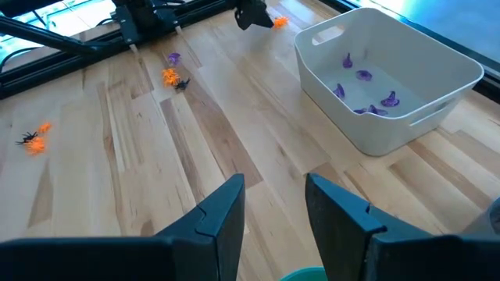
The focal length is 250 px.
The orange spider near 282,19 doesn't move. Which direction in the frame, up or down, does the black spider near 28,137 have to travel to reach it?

up

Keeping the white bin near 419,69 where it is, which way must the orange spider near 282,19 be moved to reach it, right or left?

right

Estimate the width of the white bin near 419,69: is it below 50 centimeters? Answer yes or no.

Yes

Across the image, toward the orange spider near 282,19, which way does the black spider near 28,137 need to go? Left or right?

right

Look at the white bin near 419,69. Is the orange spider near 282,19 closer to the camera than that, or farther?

farther

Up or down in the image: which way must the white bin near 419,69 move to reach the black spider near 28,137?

down

